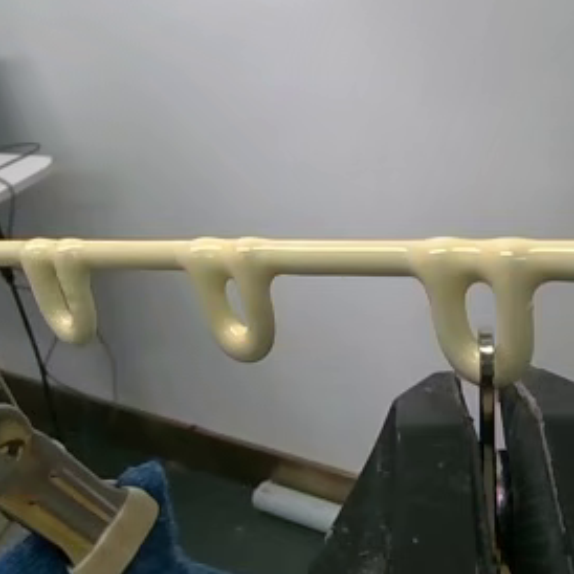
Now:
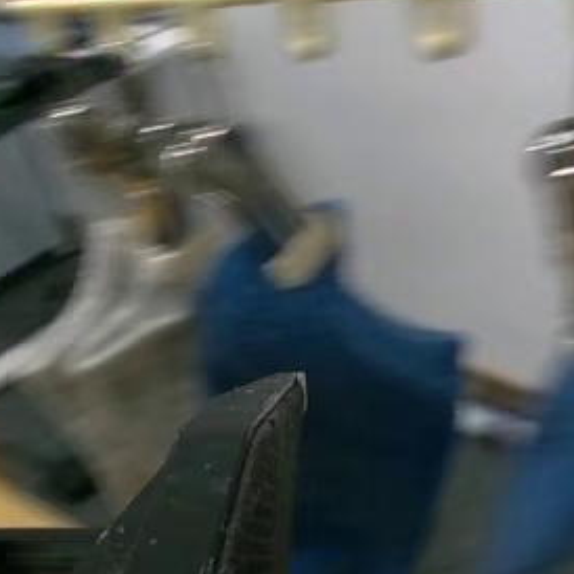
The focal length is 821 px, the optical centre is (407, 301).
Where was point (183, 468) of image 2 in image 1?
on the gripper
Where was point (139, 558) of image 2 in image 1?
on the gripper
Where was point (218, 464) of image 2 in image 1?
on the gripper
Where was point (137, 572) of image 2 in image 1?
on the gripper
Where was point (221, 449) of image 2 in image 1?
on the gripper
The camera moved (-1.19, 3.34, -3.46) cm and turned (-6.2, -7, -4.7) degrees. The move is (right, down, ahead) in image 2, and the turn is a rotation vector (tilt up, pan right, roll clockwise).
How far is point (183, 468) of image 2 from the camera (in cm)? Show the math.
Same point in image 1: it moves with the camera, so can't triangulate
Depth ≈ 7.6 cm
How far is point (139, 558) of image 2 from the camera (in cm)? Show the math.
Same point in image 1: it moves with the camera, so can't triangulate
Depth ≈ 6.7 cm
